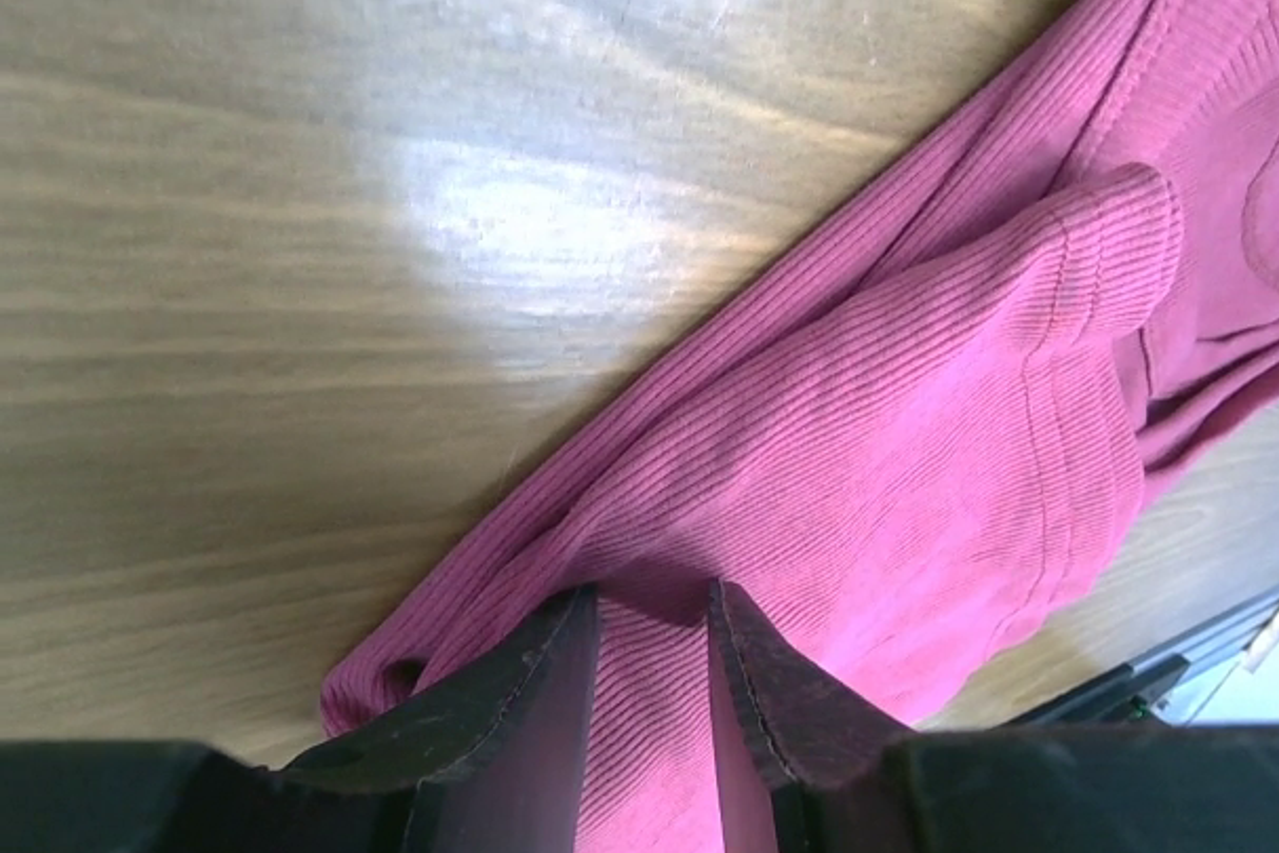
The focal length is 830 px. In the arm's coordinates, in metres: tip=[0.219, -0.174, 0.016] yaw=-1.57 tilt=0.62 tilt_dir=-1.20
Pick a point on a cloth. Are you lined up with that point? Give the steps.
Cloth: pixel (915, 439)
Where the gripper would land if lowered straight down: (647, 594)
Offset right in the picture ≈ 0.055 m
Offset up in the picture ≈ 0.018 m
Picture right, in the arm's axes = (cos(yaw), sin(yaw)) = (cos(-1.57), sin(-1.57)) = (0.001, -1.000)
Picture up, in the arm's axes = (-sin(yaw), cos(yaw)) = (1.000, 0.001)
Move = offset right × picture right + offset up × picture up = 0.055 × (0.001, -1.000) + 0.018 × (1.000, 0.001) = (0.018, -0.055) m
Target = tip + move = (0.219, -0.174) + (0.018, -0.055) = (0.237, -0.229) m
Distance to move = √(0.018² + (-0.055)²) = 0.058 m
Lined up (within 0.02 m)? 0.058 ≥ 0.02, so no
